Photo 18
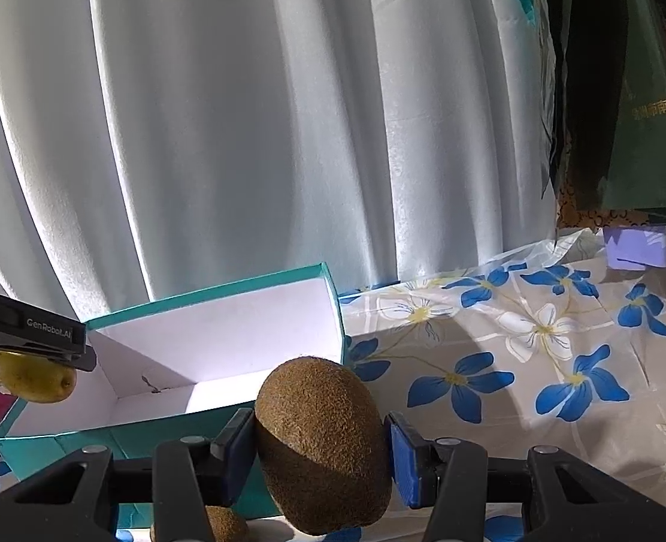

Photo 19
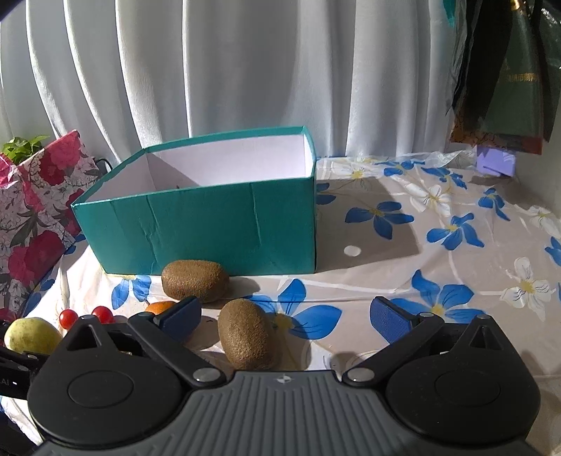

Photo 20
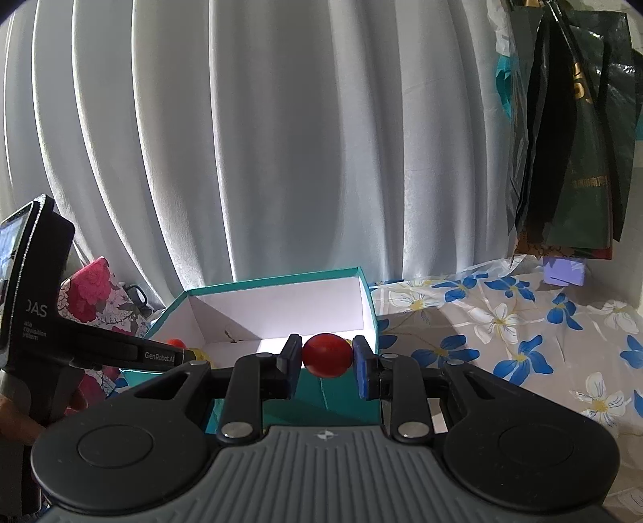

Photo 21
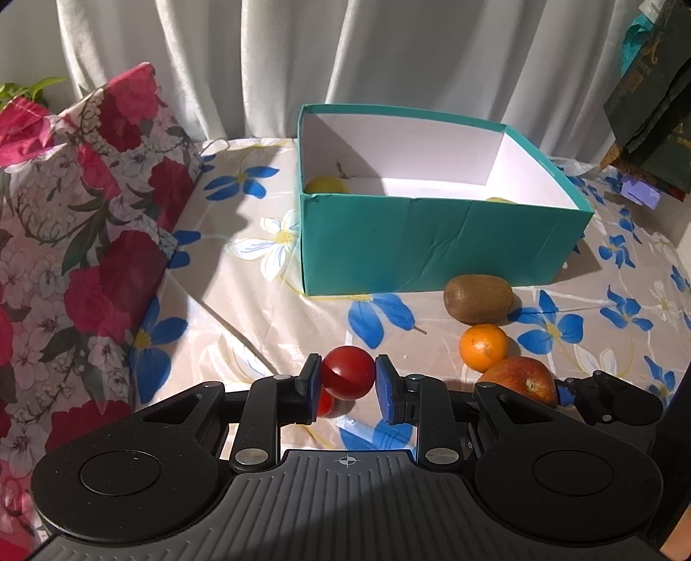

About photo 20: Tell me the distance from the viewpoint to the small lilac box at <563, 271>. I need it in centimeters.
Around 35.3 cm

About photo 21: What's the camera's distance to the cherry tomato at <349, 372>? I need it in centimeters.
Around 13.4 cm

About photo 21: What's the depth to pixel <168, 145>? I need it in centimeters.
Around 34.1 cm

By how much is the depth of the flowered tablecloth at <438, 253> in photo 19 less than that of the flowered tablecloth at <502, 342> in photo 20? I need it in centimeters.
9.4 cm

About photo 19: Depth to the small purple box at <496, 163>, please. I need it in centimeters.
Around 30.9 cm

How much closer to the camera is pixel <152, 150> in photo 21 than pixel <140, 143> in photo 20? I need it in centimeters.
14.1 cm

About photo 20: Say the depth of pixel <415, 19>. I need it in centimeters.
Around 37.1 cm

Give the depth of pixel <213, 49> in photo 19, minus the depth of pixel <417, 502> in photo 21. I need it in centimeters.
35.2 cm

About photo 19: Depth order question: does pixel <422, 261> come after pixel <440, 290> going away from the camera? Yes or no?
Yes

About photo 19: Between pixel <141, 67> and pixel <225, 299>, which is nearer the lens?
Pixel <225, 299>

